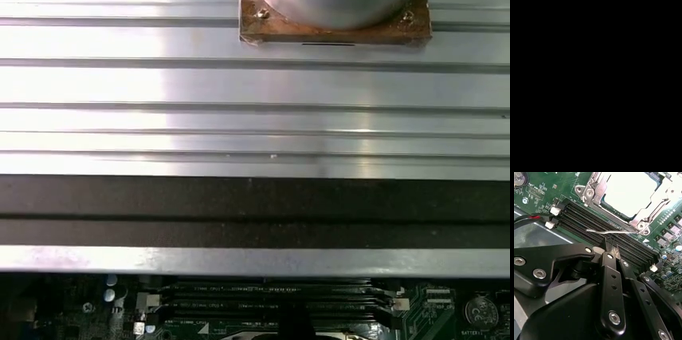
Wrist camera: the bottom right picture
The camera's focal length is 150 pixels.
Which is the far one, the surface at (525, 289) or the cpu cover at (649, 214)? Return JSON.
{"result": "cpu cover at (649, 214)"}
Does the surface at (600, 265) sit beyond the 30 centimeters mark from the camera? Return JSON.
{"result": false}
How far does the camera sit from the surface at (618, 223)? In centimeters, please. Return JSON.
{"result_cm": 17.7}
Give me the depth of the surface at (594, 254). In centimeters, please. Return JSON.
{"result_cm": 11.5}
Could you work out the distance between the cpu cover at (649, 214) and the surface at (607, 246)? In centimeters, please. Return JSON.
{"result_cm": 6.5}
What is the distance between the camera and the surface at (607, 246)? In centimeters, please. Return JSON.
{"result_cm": 14.1}
